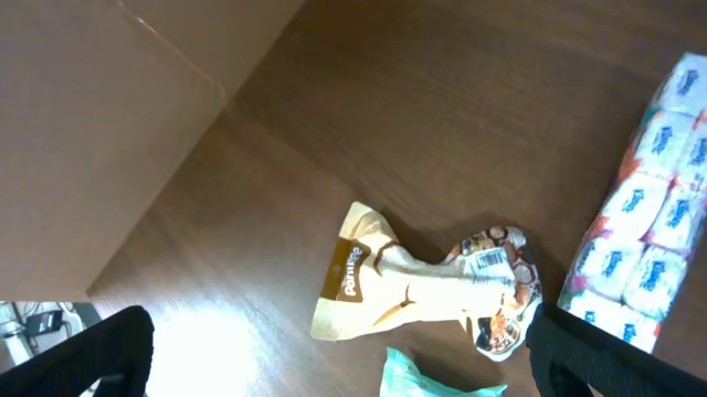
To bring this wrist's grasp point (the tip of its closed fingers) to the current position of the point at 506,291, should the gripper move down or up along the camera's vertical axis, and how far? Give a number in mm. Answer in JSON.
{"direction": "down", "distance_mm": 48}

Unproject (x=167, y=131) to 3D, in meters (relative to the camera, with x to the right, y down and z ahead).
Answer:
(-0.276, -0.101, 0.528)

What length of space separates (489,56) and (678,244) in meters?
0.28

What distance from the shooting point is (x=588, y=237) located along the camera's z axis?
300 mm

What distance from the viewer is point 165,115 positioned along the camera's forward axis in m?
0.51

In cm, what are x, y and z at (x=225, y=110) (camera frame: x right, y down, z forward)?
(-20.6, -14.3, 57.5)

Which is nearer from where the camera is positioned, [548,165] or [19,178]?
[548,165]

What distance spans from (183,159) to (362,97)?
30.7 centimetres

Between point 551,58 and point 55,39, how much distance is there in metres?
0.55

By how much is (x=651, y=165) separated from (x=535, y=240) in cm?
11.7

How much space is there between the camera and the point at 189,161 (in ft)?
1.87

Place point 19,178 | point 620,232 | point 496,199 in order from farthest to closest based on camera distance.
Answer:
point 19,178 → point 496,199 → point 620,232

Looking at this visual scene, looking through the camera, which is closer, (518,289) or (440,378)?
(518,289)

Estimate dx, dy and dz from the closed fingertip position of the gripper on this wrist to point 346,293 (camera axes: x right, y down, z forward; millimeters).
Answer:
(-7, 66, 283)

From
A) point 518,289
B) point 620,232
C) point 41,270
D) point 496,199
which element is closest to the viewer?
point 620,232

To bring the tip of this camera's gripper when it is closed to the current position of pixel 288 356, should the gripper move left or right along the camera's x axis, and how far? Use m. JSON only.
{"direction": "left", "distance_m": 0.075}

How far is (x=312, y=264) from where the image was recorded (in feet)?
1.45

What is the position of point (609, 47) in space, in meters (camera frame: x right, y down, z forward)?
(0.282, -0.168, 0.392)

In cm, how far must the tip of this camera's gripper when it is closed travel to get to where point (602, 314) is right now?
25.6

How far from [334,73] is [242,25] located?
15.6cm

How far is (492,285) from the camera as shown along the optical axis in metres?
0.32

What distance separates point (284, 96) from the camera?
1.769 feet

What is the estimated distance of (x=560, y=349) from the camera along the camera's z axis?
68 mm

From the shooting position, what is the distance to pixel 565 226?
35.5 cm

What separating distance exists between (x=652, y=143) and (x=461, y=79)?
21.7cm

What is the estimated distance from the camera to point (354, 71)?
0.51 metres
